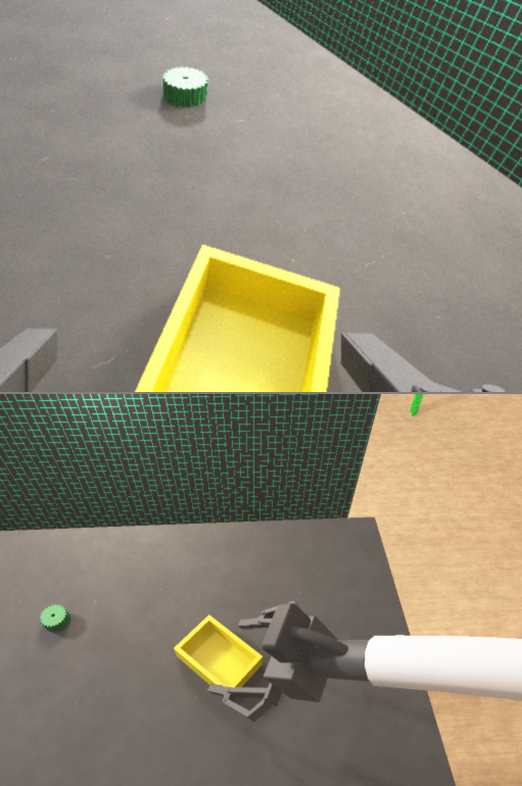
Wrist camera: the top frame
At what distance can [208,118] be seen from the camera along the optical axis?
17.27 inches

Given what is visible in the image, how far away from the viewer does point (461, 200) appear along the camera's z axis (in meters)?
0.406

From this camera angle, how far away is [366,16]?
0.778 m

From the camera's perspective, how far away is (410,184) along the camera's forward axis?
410 millimetres

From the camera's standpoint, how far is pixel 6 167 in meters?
0.338

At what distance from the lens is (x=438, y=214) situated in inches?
15.18

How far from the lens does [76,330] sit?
0.249m

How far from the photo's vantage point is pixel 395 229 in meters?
0.363

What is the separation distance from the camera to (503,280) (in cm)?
34.3
